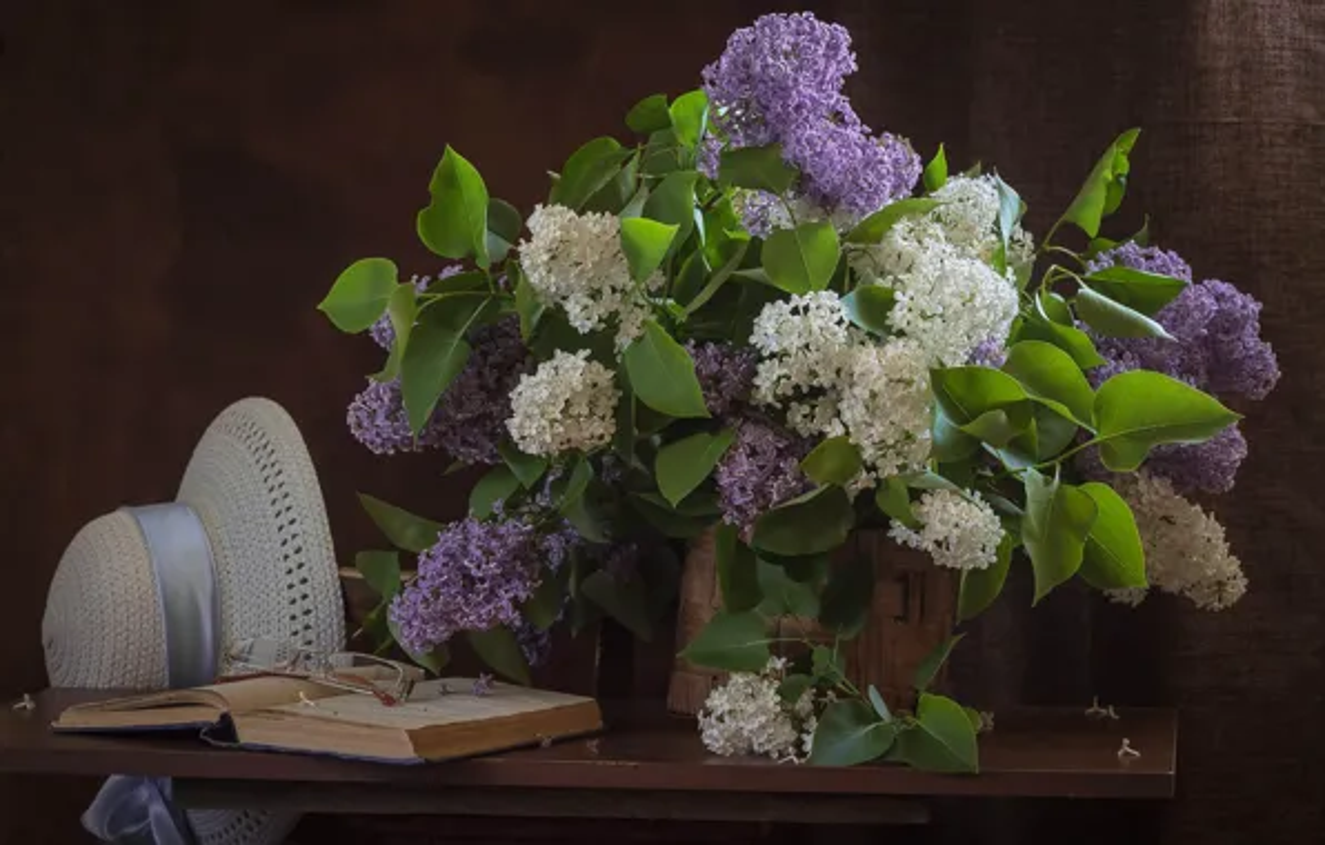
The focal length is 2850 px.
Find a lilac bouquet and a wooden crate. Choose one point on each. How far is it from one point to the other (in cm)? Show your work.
Lilac bouquet: at (794, 394), depth ≈ 168.7 cm
Wooden crate: at (870, 652), depth ≈ 175.2 cm
Offset in the image plane ≈ 16.5 cm
Depth offset = 175.2 − 168.7 = 6.5 cm
Straight-line distance = √(offset in the image plane² + depth offset²) = √(16.5² + 6.5²) = 17.7 cm
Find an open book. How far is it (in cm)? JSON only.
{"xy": [350, 717], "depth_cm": 166.0}
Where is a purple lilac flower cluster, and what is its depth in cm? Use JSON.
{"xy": [1192, 361], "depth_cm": 182.7}
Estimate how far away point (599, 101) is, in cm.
215.0
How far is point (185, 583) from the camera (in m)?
1.936
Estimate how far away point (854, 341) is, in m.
1.659
